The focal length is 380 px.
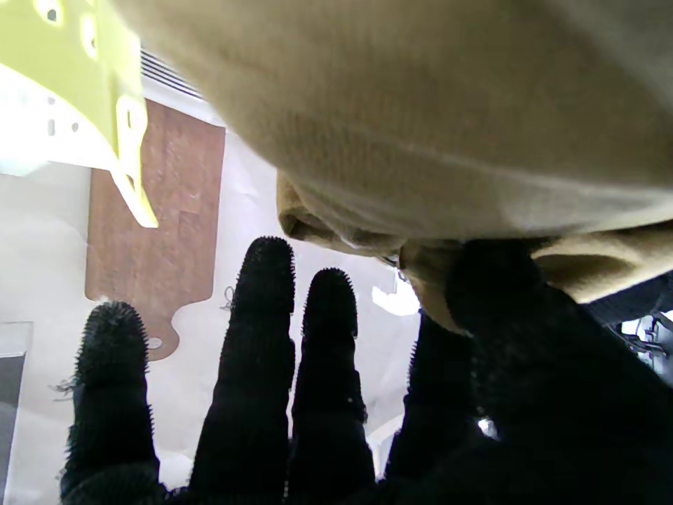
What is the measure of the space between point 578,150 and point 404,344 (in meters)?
0.906

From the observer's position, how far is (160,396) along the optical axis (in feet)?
1.485

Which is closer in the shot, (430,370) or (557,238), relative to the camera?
(557,238)

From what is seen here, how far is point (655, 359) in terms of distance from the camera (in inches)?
31.11

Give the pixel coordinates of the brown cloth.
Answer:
(442, 141)

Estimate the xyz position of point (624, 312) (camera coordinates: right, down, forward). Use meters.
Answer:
(0.175, 0.037, 0.239)

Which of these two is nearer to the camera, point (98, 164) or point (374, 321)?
point (98, 164)

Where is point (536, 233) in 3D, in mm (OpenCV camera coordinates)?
(39, -4, 76)

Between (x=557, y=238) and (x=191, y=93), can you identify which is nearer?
(x=557, y=238)

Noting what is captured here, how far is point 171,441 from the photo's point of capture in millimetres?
466

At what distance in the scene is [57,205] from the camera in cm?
37.0

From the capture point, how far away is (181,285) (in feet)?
1.556

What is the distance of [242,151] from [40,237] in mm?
277

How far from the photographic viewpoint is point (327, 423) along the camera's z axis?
100 millimetres

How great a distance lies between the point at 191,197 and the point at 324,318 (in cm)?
41.8

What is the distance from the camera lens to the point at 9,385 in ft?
1.103

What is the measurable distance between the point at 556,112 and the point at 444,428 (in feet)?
0.251

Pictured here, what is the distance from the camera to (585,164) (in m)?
0.063
